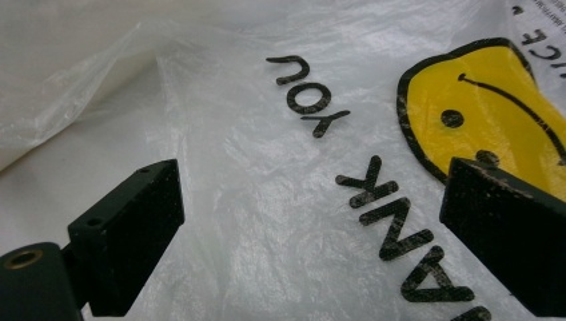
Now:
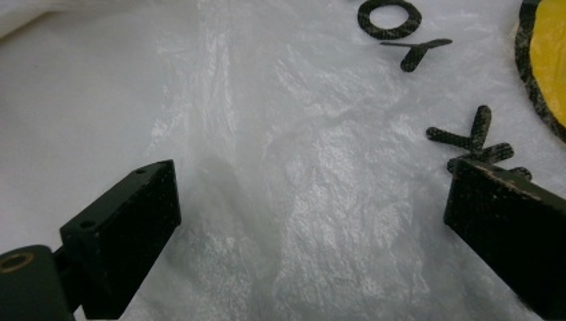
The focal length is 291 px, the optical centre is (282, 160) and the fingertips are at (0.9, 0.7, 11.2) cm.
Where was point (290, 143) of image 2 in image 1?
[235, 196]
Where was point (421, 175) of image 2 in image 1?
[331, 211]
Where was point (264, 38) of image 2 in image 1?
[214, 125]
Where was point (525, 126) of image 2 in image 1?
[406, 167]
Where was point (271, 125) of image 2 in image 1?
[220, 184]
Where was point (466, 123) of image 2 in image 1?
[363, 170]
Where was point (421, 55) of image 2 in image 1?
[327, 125]
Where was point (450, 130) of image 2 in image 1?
[352, 176]
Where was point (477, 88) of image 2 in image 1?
[371, 143]
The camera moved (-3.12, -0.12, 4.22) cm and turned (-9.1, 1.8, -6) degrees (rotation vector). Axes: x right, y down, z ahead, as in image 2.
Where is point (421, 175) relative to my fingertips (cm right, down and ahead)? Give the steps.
In image 1: (331, 211)
Lens distortion: small
Without the rotation = (331, 211) rotated by (9.1, -1.8, 6) degrees = (318, 168)
Disparity in x = 318 - 421 = -103 px
Pixels from centre = 318 - 282 = 36 px
Depth = (focal length · move right - pixels from centre · move ahead) / disparity = (291 · (-3.12) - 36 · 4.22) / (-103) = (-907.92 - 151.92) / (-103) = -1059.84 / (-103) = 10.3 cm
Right of the camera = (x - centre x) · depth / focal length = (421 - 282) · 10.3 / 291 = 4.9 cm
Down from the camera = (y - centre y) · depth / focal length = (175 - 160) · 10.3 / 291 = 0.5 cm
From the fingertips = (right, down, depth) - fingertips = (4.9, 0.5, 10.3) - (0.9, 0.7, 11.2) = (4.0, -0.2, -0.9) cm
Between the fingers? maybe
